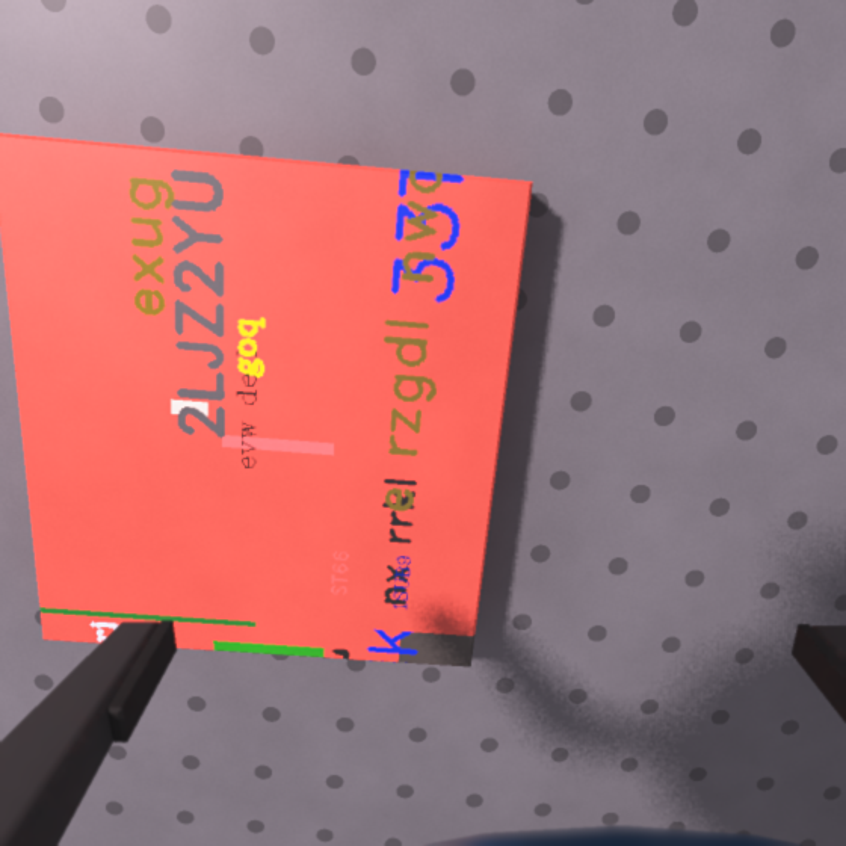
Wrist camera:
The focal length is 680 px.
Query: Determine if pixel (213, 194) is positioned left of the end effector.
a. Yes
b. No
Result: a
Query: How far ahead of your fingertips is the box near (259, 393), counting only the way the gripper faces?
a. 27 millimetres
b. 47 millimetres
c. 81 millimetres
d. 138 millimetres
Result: c
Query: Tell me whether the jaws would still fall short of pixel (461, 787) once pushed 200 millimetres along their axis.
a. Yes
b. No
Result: b
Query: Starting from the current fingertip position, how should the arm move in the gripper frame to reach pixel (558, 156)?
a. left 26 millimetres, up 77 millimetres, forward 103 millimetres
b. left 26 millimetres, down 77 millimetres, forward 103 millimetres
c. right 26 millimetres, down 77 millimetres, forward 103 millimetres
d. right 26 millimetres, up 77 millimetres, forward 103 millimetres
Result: d
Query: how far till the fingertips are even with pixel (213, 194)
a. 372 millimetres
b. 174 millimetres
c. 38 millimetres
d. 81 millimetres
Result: d
